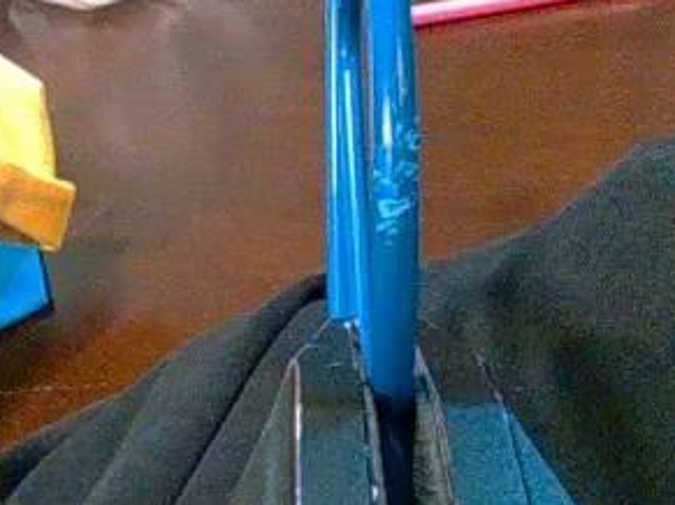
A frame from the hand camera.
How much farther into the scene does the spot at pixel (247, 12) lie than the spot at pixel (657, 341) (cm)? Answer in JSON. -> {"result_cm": 44.2}
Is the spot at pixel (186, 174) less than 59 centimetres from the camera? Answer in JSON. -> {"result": true}
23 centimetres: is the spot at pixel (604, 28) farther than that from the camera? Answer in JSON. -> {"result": true}
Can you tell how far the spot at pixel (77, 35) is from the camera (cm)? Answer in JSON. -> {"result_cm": 64.0}
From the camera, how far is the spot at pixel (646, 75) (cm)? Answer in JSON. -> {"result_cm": 39.7}
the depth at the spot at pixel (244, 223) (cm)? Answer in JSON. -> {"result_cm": 40.5}
